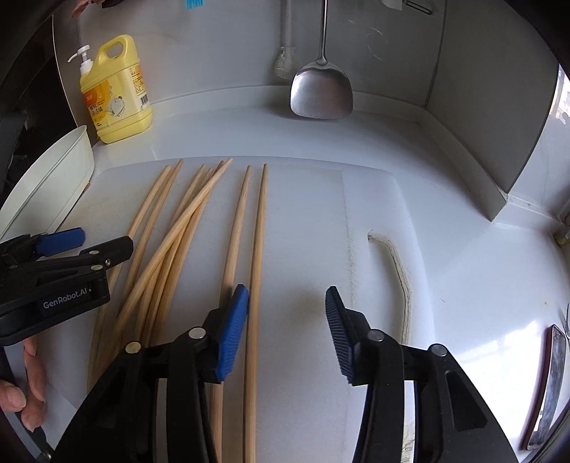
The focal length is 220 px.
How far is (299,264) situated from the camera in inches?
5.64

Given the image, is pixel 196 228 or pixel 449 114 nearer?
pixel 196 228

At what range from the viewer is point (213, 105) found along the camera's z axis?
1.136 ft

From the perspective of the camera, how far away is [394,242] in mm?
155

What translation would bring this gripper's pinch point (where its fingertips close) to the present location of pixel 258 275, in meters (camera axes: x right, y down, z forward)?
(-0.019, -0.016, 0.009)

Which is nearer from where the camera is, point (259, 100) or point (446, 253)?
point (446, 253)

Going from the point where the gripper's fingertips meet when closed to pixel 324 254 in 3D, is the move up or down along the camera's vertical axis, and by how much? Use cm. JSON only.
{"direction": "up", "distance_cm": 2.9}

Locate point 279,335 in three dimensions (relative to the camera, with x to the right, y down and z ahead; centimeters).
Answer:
(-0.4, 5.2, 11.6)

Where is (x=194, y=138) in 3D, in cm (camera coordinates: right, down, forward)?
(-13.5, -15.3, 27.4)

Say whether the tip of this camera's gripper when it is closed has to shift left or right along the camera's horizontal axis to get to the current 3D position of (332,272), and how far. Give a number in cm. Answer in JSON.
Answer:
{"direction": "right", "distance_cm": 2.8}

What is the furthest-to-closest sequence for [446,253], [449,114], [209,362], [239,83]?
1. [239,83]
2. [449,114]
3. [446,253]
4. [209,362]

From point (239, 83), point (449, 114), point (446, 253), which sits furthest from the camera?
point (239, 83)

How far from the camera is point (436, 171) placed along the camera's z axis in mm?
238

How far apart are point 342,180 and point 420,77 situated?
337mm

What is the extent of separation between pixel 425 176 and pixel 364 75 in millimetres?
232

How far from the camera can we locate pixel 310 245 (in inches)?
5.96

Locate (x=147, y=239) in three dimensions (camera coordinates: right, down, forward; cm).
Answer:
(-11.3, -0.3, 15.2)

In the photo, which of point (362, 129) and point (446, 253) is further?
point (362, 129)

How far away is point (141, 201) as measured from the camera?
181 mm

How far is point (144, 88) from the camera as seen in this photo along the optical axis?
0.907ft

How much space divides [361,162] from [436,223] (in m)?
0.11

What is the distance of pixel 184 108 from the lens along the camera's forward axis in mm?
345

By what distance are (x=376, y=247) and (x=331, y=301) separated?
7.0 cm

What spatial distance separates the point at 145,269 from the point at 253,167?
136 mm

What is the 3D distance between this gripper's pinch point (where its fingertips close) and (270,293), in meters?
0.01

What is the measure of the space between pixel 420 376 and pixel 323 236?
0.11 meters

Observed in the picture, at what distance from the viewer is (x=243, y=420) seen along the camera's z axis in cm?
8.6
